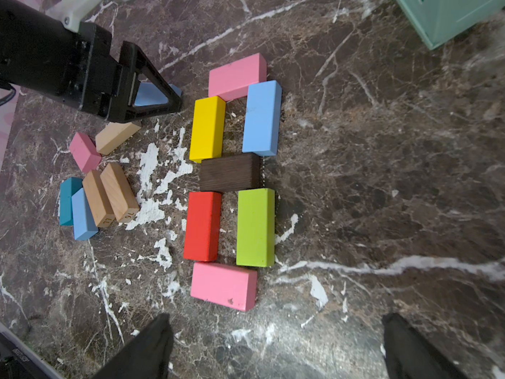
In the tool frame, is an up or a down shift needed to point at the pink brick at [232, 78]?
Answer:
Up.
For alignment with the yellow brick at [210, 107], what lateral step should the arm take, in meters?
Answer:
Left by 0.068 m.
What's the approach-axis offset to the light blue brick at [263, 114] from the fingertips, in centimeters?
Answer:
15.8 cm.
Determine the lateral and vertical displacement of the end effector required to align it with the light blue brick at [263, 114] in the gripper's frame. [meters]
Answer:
Left by 0.013 m; up by 0.049 m.
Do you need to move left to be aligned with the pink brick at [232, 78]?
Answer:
Yes.
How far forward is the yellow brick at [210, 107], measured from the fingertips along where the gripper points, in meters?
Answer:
0.190 m.
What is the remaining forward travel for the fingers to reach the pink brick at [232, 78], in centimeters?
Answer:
19.6 cm.
